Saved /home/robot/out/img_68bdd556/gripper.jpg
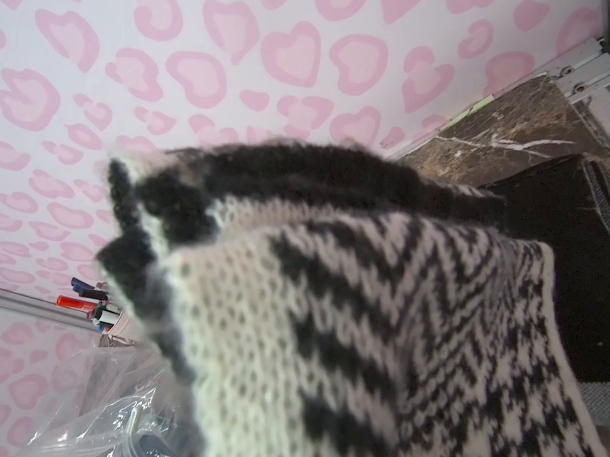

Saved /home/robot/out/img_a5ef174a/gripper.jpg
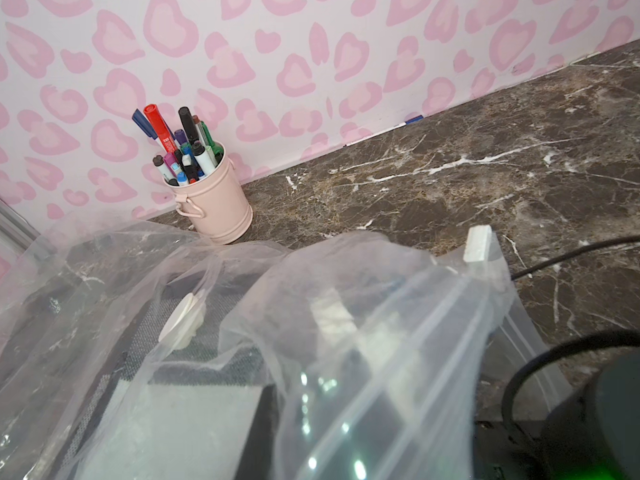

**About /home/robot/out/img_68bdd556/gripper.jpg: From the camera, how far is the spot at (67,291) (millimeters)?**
843

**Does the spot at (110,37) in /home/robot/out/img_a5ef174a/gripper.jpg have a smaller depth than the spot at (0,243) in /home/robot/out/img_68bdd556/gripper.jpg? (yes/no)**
Yes.

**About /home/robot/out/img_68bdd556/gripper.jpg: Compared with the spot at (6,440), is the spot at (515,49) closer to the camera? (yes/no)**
Yes.

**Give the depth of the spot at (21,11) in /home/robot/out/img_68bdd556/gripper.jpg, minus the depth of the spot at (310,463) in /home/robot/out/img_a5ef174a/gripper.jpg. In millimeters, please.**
294

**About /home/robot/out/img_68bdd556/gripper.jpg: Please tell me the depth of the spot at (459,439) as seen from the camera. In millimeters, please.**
69

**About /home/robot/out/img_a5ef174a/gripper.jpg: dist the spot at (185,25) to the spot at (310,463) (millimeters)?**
487

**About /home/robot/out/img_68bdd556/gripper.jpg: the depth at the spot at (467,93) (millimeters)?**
436

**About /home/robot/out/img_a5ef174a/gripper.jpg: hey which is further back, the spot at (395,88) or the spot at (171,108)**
spot at (395,88)

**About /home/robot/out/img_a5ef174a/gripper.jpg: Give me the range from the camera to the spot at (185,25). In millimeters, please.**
396

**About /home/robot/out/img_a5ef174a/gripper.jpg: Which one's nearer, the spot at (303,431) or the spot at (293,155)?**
spot at (303,431)

